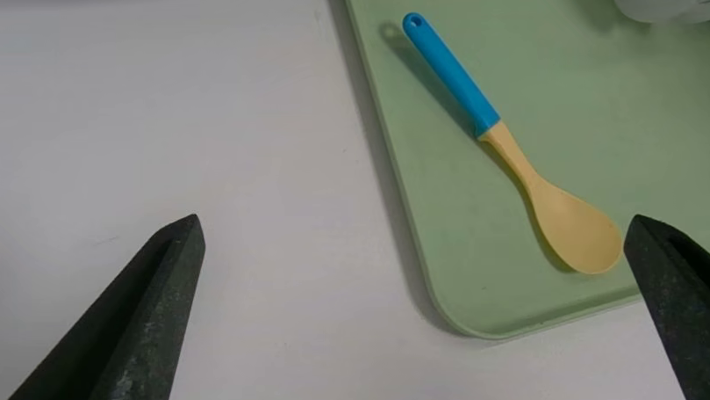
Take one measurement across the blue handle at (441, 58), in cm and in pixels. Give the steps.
Actual span ≈ 7.9 cm
Edge pixels: (410, 13), (489, 128)
Span in the image = √((489 − 410)² + (128 − 13)²) = 140 px
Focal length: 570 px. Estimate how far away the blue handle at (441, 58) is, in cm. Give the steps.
Distance from the camera = focal length × actual span ÷ span in the image = 570 × 7.9 ÷ 140 = 32.2 cm
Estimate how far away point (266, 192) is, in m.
0.295
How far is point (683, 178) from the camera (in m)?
0.359
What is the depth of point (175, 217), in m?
0.282
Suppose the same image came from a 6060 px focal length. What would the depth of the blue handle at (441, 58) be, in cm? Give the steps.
Distance from the camera = focal length × actual span ÷ span in the image = 6060 × 7.9 ÷ 140 = 342.0 cm
